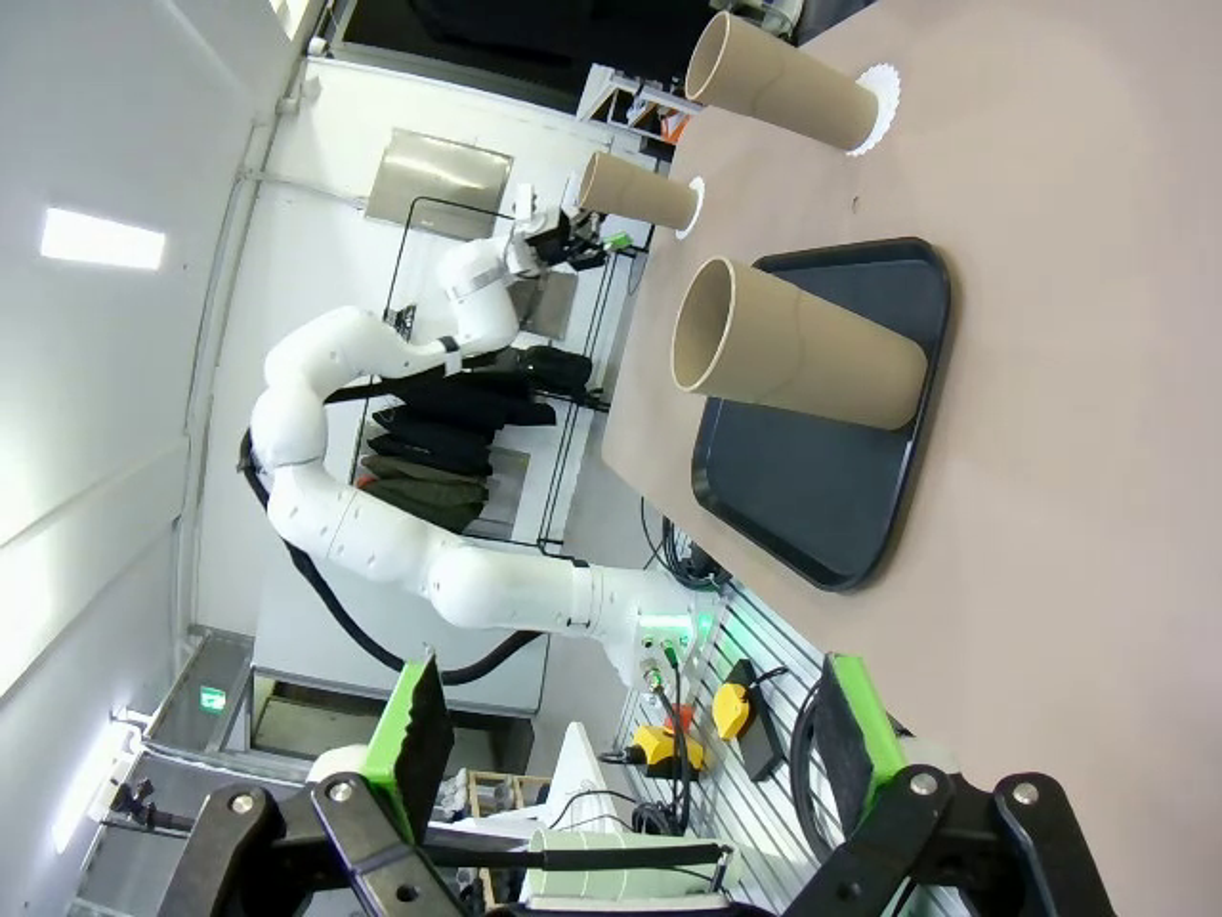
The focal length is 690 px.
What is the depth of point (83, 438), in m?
2.539
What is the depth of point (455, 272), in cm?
108.6
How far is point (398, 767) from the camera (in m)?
0.115
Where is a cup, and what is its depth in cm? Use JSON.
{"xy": [757, 339], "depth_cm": 38.1}
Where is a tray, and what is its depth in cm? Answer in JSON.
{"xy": [812, 488], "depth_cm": 54.9}
